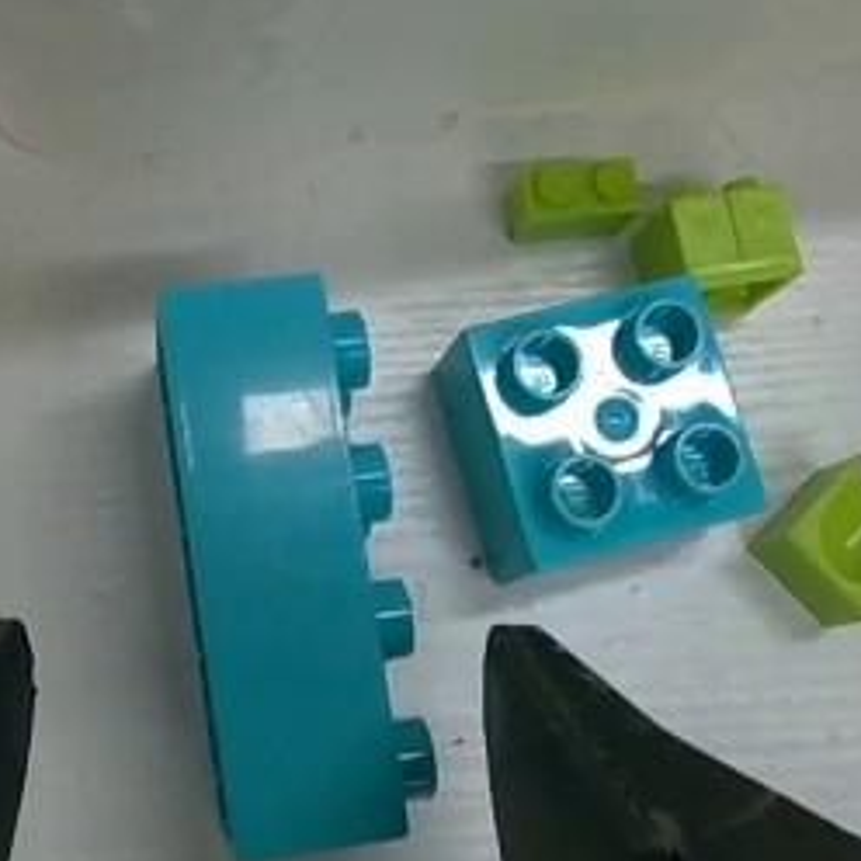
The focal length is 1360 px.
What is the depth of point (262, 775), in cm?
14.4
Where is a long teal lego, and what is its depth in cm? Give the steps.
Position in the image: (276, 494)
Endpoints: (251, 282), (336, 848)
Apparent size = √((336 - 251)² + (848 - 282)²) = 572 px
Real size ≈ 6.3 cm
Depth = focal length · real size / apparent size = 1360 · 6.3 / 572 = 15.0 cm
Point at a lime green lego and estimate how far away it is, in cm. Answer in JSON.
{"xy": [841, 553], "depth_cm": 17.5}
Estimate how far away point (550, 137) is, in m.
0.192
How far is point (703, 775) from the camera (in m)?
0.099
